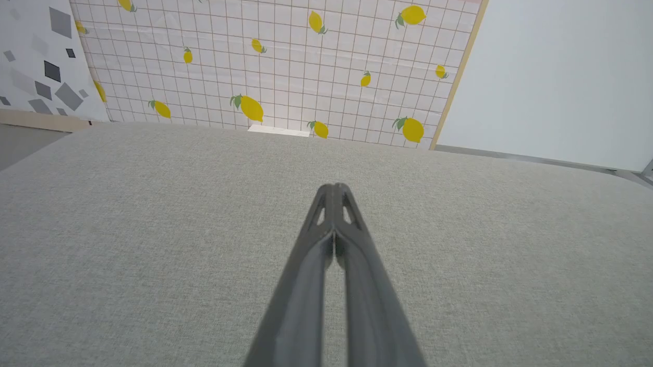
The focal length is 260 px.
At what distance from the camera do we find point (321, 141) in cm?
43.7

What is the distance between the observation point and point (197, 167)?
323 millimetres

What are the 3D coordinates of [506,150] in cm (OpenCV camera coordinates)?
(80.6, -14.9, 113.7)

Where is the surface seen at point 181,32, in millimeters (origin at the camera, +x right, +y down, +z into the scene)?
(-458, -481, 774)

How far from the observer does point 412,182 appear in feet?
1.12

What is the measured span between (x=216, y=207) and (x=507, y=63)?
1.12 meters

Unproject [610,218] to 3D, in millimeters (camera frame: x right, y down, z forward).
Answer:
(386, 48, 334)

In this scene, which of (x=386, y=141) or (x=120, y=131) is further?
(x=386, y=141)

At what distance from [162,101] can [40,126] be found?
0.61 m

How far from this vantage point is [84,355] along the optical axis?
152mm

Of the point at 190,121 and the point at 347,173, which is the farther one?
the point at 190,121

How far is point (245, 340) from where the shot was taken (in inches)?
6.80

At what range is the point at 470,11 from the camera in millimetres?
711

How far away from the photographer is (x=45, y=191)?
0.866ft

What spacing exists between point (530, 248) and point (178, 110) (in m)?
1.07

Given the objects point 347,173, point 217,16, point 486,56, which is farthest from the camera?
point 486,56

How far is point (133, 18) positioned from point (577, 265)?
45.86 inches

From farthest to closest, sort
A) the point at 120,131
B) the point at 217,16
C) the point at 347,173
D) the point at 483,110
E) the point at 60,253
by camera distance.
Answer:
the point at 483,110 → the point at 217,16 → the point at 120,131 → the point at 347,173 → the point at 60,253

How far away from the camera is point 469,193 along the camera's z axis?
13.22 inches

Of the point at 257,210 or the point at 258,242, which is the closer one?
the point at 258,242

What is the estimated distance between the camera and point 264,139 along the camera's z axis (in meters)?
0.41

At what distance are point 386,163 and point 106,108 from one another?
3.685ft

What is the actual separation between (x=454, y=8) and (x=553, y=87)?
59.2 centimetres
